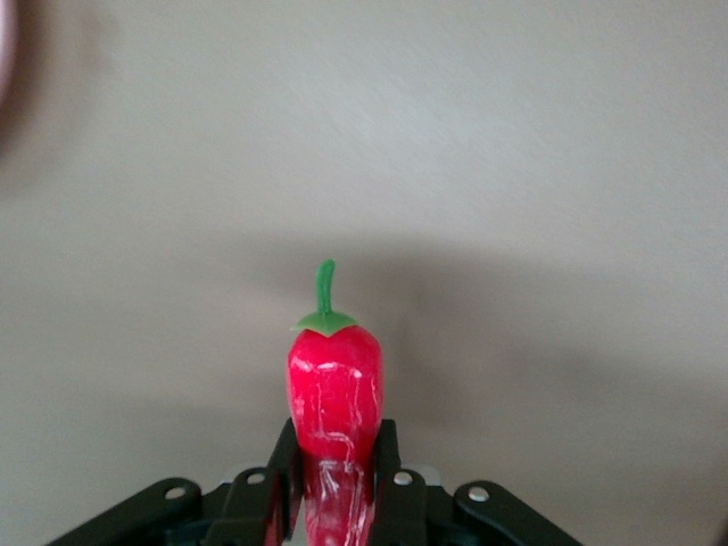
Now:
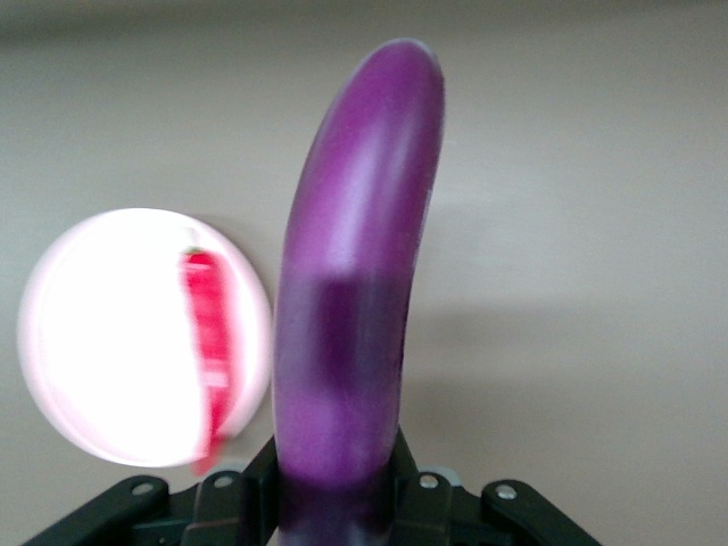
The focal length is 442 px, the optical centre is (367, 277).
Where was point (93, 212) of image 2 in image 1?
out of view
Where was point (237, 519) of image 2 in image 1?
on the gripper
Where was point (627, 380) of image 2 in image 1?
[510, 232]
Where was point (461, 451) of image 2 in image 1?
[268, 277]
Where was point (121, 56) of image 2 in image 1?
out of view
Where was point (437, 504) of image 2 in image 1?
on the gripper
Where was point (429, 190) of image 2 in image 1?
moved
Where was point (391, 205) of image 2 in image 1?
moved
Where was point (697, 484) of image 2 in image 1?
[553, 385]
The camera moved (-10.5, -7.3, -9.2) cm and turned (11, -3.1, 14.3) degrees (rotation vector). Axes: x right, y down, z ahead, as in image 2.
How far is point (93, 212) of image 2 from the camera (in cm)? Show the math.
Match in image 1: out of view, so can't triangulate
Depth by eye ≈ 36.3 cm
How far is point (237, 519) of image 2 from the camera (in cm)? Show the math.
Match in image 1: it moves with the camera, so can't triangulate
Depth by eye ≈ 9.6 cm
